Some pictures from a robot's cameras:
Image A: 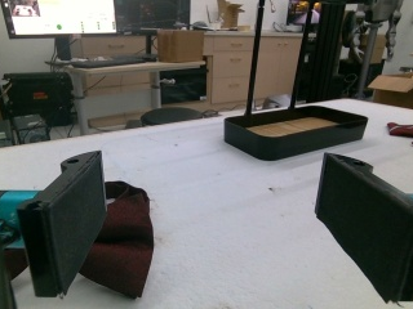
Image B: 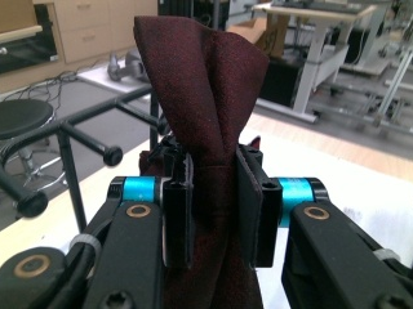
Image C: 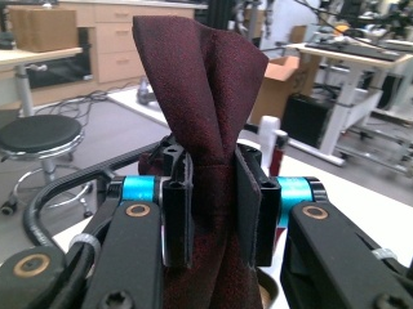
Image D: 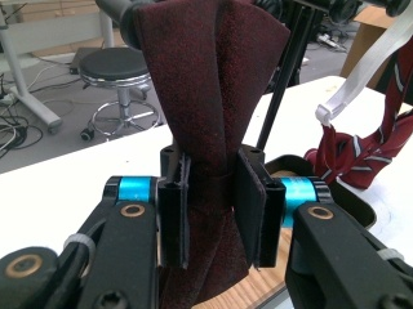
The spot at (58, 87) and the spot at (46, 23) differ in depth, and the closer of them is the spot at (46, 23).
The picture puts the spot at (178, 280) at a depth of 0.09 m.
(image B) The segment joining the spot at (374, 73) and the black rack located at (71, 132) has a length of 3.33 m.
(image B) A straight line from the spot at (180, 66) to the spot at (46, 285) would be 0.07 m long.
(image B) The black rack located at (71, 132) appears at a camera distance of 0.17 m.
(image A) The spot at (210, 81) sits 3.02 m from the camera.
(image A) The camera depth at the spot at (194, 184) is 0.28 m.
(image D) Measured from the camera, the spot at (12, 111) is 1.47 m away.
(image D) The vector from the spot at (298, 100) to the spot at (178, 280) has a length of 0.46 m.
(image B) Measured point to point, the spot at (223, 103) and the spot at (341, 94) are 2.65 m apart.
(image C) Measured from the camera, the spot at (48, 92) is 2.31 m away.
